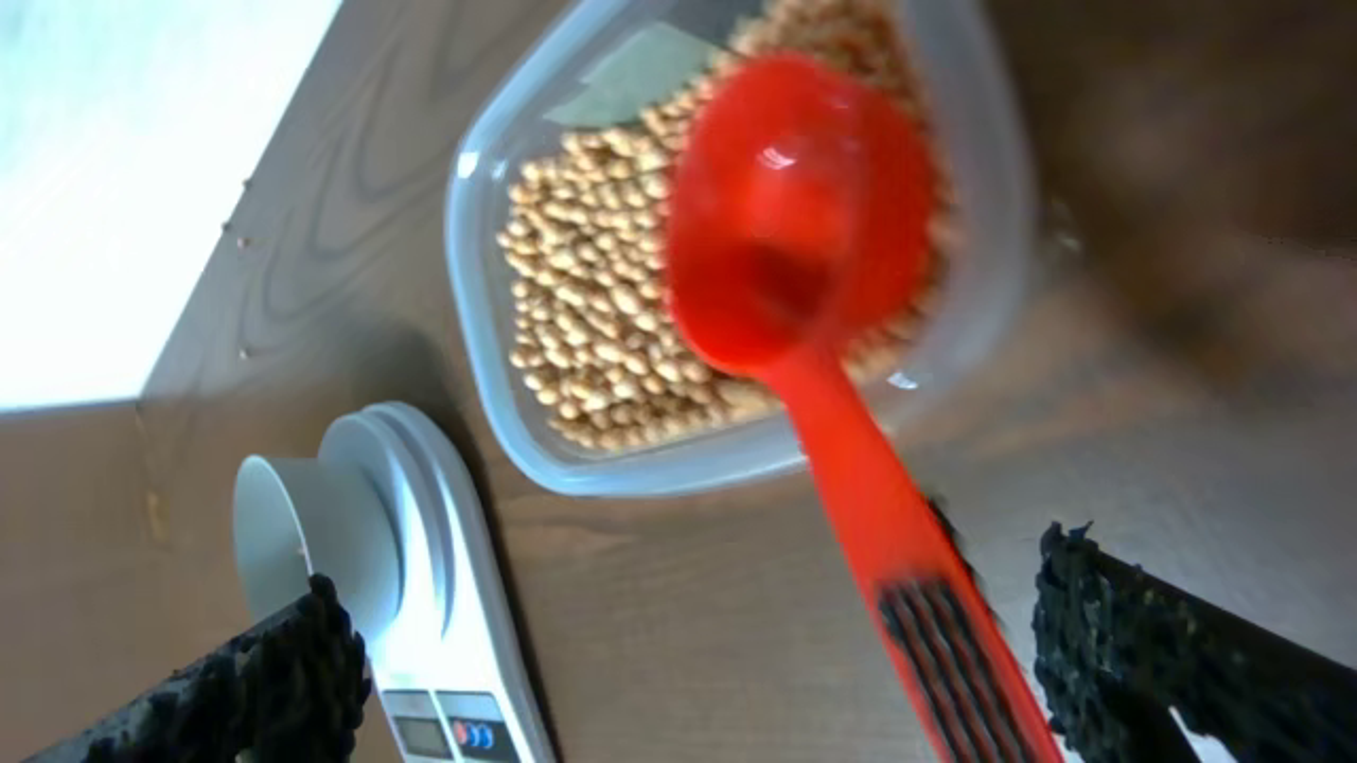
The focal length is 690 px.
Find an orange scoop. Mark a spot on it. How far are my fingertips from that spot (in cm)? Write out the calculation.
Where the fingertips would meet: pixel (670, 630), depth ≈ 9.5 cm
Orange scoop: pixel (802, 172), depth ≈ 14.3 cm
Forward = object depth − fingertip depth = 14.3 − 9.5 = 4.8 cm
Right of the fingertips ≈ 2.7 cm
Down from the fingertips ≈ -7.7 cm
Total distance = √(forward² + right² + down²) = √(4.8² + 2.7² + (-7.7)²) = 9.5 cm
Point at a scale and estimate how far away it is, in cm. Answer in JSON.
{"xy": [427, 590], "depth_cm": 33.4}
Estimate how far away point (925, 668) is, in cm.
11.7
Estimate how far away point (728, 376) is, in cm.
17.7
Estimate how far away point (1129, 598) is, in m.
0.075
